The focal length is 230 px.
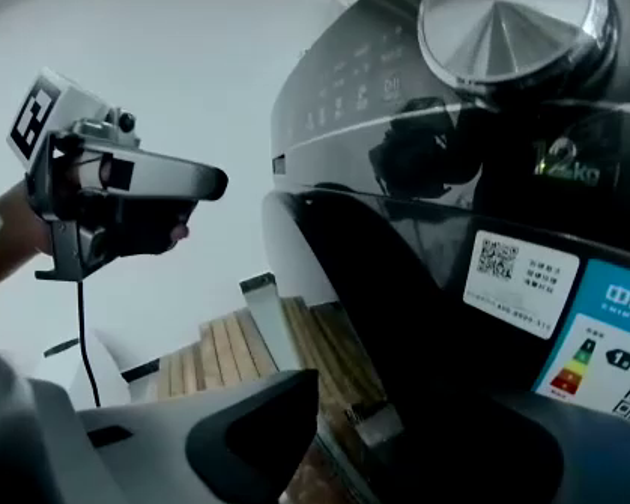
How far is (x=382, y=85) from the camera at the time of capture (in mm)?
99

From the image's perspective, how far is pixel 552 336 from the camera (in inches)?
1.85

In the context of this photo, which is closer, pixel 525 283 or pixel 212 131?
pixel 525 283

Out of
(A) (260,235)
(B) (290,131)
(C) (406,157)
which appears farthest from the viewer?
(A) (260,235)

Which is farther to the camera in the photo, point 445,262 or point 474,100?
point 445,262

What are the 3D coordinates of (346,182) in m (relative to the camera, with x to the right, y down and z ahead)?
(0.021, -0.049, 0.157)

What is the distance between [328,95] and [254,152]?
1.379m

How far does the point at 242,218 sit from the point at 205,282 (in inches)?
18.50

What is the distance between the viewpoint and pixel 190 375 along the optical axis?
1.134 metres

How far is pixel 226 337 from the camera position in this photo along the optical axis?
4.314 ft

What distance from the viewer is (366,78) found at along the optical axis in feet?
0.358

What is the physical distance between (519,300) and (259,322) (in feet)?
4.700

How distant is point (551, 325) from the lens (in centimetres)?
4.8

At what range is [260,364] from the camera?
1065 millimetres

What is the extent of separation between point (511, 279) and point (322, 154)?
0.535ft

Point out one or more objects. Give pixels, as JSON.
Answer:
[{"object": "chrome control dial", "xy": [507, 11]}]

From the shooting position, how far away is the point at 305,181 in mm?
234

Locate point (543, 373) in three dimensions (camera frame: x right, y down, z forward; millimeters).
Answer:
(81, 46, 50)
